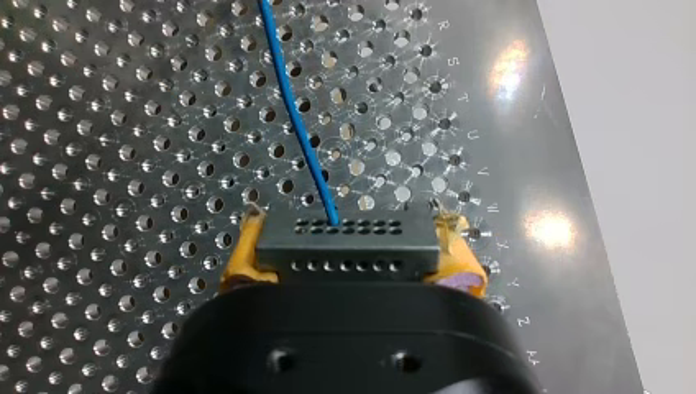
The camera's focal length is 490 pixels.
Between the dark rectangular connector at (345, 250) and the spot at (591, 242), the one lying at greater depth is the spot at (591, 242).
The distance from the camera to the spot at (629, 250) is 27.1 cm.
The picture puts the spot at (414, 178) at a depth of 27.3 cm.
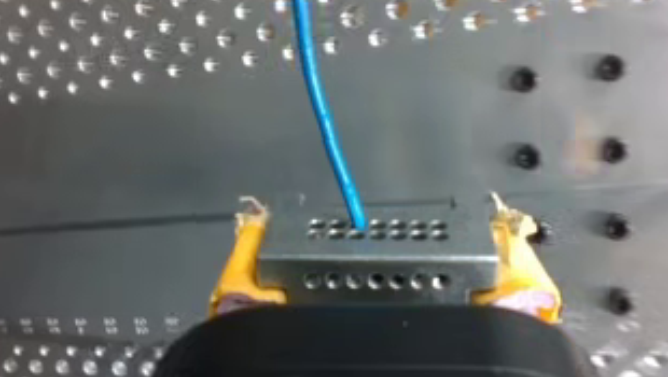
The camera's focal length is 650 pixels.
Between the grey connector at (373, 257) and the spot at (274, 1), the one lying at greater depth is the spot at (274, 1).
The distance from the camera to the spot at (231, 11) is 29.1 cm.
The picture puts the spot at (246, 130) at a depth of 29.9 cm.
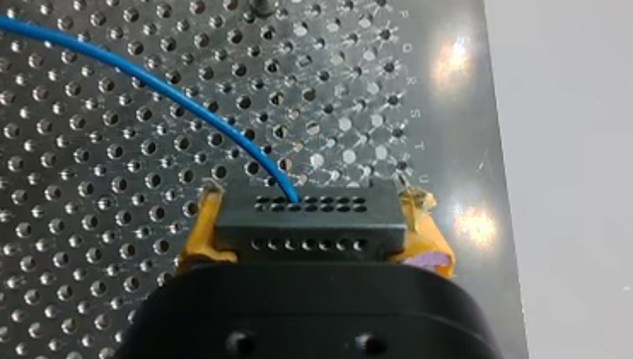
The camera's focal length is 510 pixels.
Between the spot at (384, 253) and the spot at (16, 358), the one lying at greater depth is the spot at (16, 358).
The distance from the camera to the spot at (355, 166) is 32.2 cm.
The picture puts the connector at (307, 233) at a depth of 11.0 cm.
